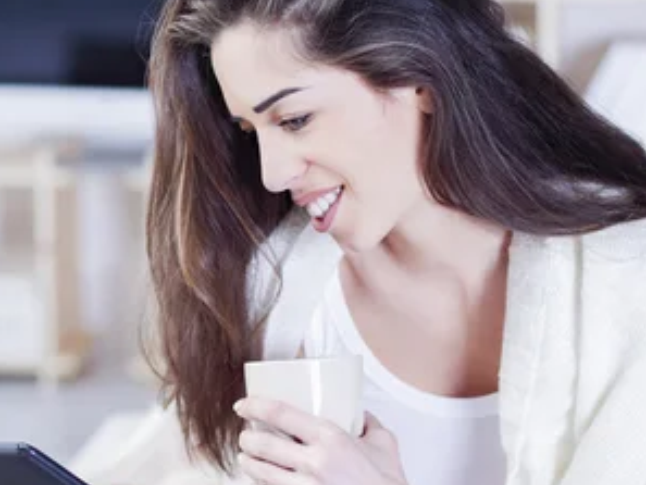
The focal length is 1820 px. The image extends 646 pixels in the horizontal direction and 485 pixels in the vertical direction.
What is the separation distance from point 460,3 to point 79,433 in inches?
96.1

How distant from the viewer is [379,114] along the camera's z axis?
148cm

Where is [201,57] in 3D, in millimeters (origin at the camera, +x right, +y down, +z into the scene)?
(-104, -158, 1553)

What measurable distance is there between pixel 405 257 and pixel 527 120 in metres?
0.20

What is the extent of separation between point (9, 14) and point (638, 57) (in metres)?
1.42

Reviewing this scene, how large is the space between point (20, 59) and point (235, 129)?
268 centimetres

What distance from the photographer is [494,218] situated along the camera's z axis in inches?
59.8

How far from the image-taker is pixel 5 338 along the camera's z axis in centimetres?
416

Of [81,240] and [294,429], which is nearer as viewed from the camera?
[294,429]

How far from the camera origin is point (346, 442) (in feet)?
4.28

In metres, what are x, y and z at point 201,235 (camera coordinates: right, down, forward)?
(-0.11, -0.01, 1.60)

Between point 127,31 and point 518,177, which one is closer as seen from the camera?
point 518,177

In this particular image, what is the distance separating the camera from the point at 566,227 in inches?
59.4

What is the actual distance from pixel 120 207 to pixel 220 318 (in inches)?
111

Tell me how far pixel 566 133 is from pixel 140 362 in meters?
2.73

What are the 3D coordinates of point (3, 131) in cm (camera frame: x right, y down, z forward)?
(-78, -27, 445)

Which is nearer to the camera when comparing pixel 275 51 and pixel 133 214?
pixel 275 51

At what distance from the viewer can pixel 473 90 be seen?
1.48 m

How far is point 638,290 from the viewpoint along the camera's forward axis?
148 centimetres

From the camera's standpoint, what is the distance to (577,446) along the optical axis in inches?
58.9

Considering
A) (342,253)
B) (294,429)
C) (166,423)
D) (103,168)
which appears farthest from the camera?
(103,168)

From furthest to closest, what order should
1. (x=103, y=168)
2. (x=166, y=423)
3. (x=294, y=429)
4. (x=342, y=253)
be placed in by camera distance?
(x=103, y=168) → (x=166, y=423) → (x=342, y=253) → (x=294, y=429)

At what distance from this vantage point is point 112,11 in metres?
4.15
